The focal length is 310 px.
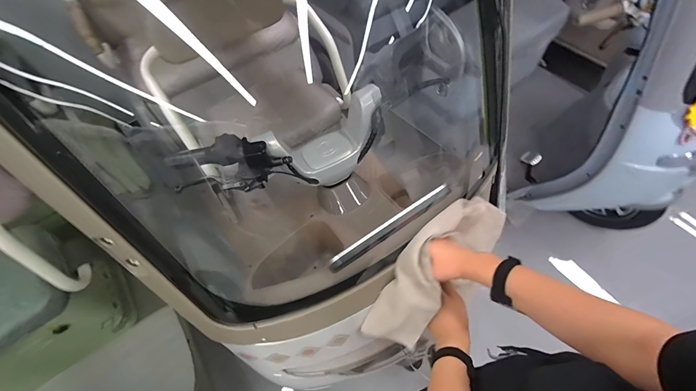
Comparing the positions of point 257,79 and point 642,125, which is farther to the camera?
point 257,79

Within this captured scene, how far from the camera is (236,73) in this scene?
135.8cm

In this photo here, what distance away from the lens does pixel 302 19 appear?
34.65 inches

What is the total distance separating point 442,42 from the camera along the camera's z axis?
1.295 meters

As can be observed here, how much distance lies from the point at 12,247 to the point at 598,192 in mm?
1925

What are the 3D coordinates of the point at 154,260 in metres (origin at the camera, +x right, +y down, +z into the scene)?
(-0.321, 0.108, 0.511)

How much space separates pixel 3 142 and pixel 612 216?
188.6cm

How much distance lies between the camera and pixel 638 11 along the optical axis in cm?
83.9

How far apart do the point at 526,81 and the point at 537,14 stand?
1.242 feet

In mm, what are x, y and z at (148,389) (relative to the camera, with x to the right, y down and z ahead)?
(-714, 692, 1100)

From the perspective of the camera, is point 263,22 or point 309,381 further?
point 263,22

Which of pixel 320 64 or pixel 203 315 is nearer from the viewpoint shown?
pixel 203 315

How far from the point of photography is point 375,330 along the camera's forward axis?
0.626 meters

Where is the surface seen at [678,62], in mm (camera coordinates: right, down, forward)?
(759, -305, 708)

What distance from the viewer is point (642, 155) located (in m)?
0.881

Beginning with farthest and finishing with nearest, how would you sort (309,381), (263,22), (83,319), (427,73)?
(427,73), (263,22), (83,319), (309,381)

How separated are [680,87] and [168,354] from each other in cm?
183.6

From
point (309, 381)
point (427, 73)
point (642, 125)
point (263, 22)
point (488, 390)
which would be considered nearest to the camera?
point (488, 390)

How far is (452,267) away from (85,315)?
1190 millimetres

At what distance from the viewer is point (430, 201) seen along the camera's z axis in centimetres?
63.2

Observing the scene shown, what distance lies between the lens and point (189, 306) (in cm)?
51.2

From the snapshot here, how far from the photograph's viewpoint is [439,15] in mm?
1204

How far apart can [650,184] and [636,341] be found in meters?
1.208
